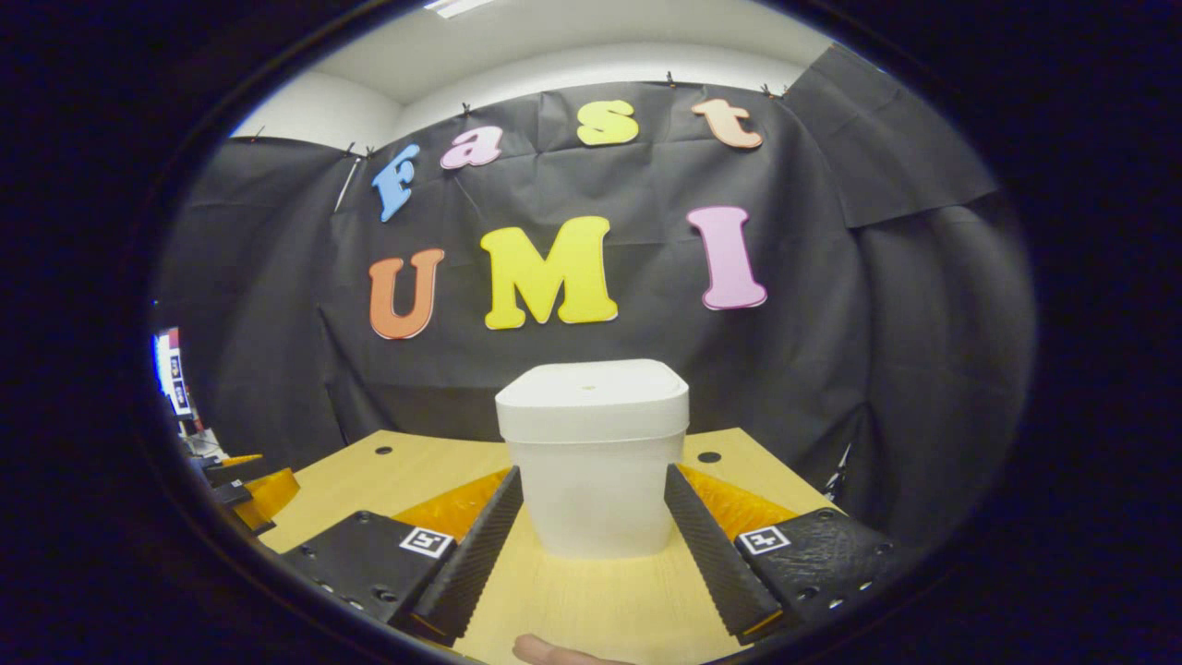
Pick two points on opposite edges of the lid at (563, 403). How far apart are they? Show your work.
Actual size ≈ 18.7 cm
Opposite edges: (496, 407), (687, 396)
Size in the image = √((687 - 496)² + (407 - 396)²) = 191 px
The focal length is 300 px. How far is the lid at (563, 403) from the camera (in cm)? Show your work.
Depth = focal length × actual size / size in the image = 300 × 18.7 / 191 = 29.4 cm
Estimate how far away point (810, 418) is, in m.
0.650
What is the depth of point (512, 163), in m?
0.724
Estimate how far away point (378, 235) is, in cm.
75.4
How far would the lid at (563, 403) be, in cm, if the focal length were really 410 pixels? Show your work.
Depth = focal length × actual size / size in the image = 410 × 18.7 / 191 = 40.1 cm
